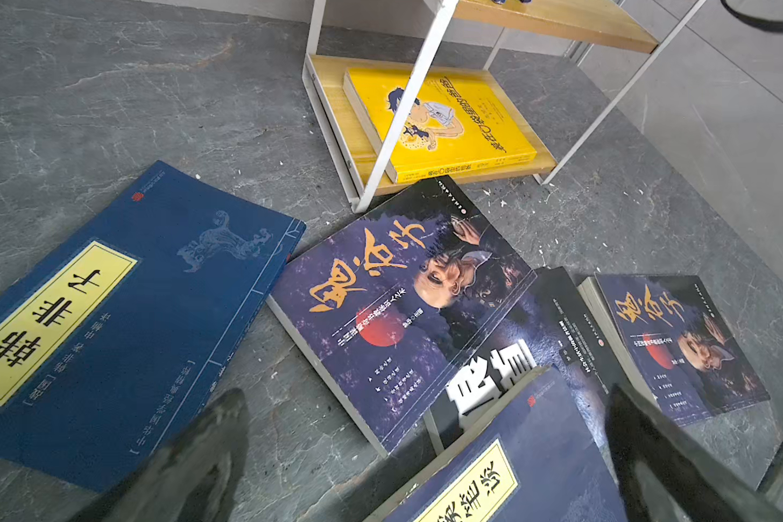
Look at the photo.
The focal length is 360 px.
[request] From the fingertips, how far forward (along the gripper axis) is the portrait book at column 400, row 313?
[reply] 15.8 cm forward.
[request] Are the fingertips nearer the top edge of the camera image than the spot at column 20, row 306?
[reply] No.
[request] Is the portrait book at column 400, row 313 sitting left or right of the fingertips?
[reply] Should be left.
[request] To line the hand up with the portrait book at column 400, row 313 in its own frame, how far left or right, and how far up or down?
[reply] Shift 2.3 cm left and 11.0 cm down.
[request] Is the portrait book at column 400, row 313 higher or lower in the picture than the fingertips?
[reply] In the picture, the portrait book at column 400, row 313 appears higher than the fingertips.
